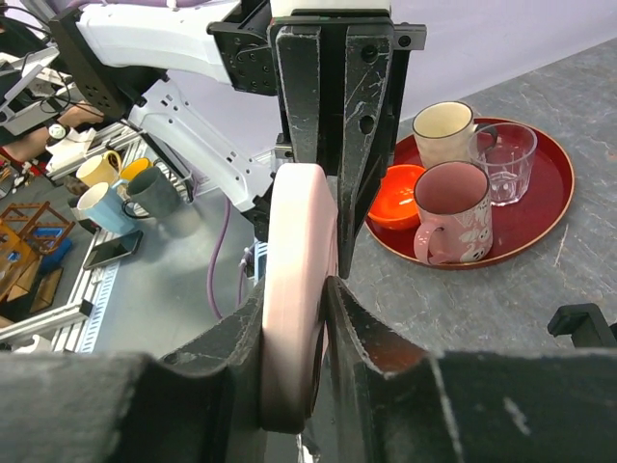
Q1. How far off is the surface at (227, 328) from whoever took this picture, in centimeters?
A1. About 9.4 cm.

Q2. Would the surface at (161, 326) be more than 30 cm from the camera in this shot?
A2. yes

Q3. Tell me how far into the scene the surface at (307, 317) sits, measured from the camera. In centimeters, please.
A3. I'd estimate 10.2 cm.

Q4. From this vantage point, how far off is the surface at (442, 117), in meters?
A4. Depth: 0.579 m.

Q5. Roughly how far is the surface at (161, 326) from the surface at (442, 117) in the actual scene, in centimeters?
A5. 58.5 cm or so.

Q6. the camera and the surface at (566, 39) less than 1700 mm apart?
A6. yes

